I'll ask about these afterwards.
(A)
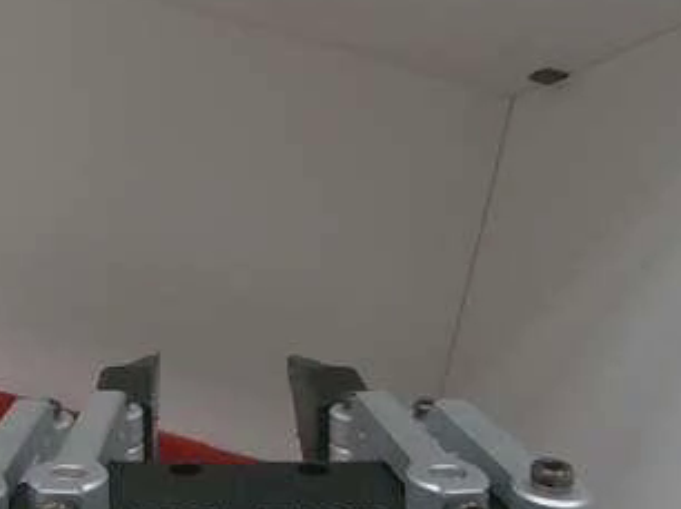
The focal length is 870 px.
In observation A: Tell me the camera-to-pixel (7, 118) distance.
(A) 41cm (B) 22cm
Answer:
A
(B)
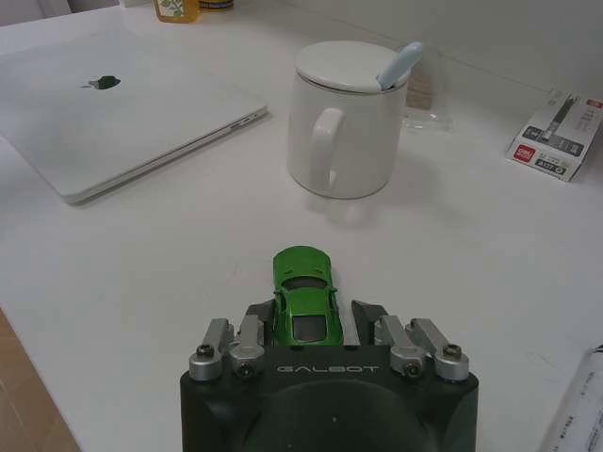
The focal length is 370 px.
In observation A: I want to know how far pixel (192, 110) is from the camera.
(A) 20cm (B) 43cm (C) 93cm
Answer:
B
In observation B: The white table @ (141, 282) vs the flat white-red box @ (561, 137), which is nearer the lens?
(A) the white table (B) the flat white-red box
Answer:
A
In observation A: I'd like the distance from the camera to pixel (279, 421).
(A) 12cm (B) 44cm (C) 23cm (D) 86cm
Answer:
B
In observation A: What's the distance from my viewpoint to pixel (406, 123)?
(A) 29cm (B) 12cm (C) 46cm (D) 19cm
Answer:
C
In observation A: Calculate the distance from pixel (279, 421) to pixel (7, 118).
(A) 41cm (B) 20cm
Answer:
B
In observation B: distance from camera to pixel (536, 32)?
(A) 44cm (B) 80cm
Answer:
A
